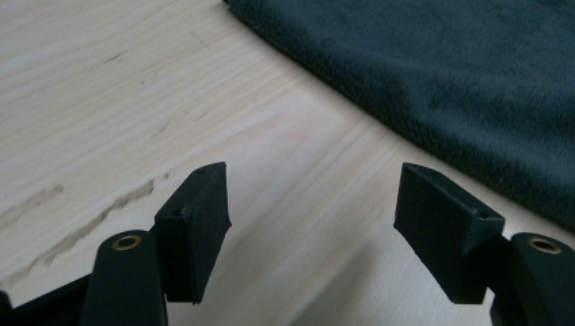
Which object, the spot at pixel [105, 194] or the spot at pixel [233, 38], has more distance to the camera?
the spot at pixel [233, 38]

Please estimate how far the spot at pixel [221, 284] lies from the spot at pixel [403, 277].
roughly 7.0 centimeters

Find the distance between the spot at pixel [221, 284] and the camera.
roughly 11.0 centimeters

